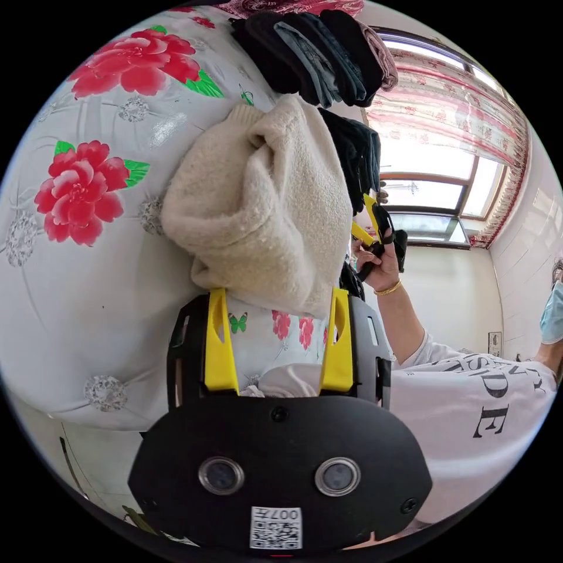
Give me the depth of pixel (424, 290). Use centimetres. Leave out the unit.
203.6
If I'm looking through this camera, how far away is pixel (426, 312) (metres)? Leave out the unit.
1.933
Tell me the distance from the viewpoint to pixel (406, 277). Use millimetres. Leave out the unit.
2220
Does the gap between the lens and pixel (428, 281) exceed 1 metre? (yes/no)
Yes
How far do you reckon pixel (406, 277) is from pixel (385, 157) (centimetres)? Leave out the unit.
183.6
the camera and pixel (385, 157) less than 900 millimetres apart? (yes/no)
No
